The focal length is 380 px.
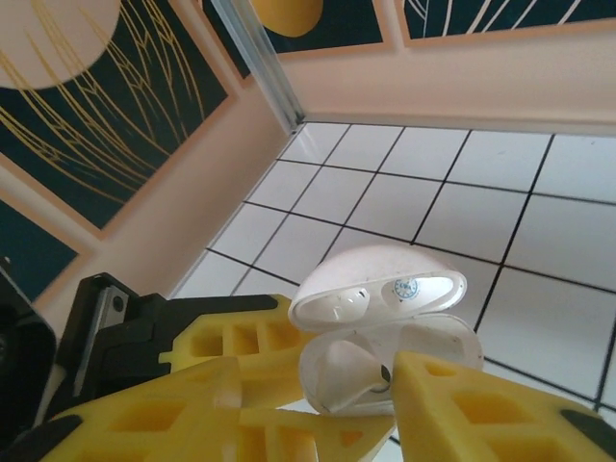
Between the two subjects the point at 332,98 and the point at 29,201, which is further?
the point at 332,98

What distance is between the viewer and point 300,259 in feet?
1.665

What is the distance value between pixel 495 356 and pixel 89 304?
331mm

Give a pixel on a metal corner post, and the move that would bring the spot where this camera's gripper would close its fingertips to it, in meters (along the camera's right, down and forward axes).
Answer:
(255,58), offset (-0.094, -0.347, 0.576)

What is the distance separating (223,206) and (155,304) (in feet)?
1.700

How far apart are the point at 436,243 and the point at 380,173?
152mm

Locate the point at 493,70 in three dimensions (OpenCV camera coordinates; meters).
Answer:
(0.241, -0.213, 0.488)

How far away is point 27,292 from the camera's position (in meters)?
0.493

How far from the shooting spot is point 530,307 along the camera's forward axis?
1.157 feet

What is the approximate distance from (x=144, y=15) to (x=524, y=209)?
0.559m

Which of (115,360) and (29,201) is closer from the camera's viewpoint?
(115,360)

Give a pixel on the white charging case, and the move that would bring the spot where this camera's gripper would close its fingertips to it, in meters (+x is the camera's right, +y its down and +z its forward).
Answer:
(423,335), offset (0.029, -0.008, 0.007)

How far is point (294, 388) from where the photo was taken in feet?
0.371

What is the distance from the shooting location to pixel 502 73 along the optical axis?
485 mm

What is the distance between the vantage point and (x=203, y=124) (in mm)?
637

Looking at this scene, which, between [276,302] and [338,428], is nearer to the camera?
[338,428]

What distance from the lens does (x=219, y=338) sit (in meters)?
0.120

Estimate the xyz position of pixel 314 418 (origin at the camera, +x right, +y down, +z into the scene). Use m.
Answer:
(0.002, 0.051, 0.105)

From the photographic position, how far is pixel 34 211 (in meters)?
0.480
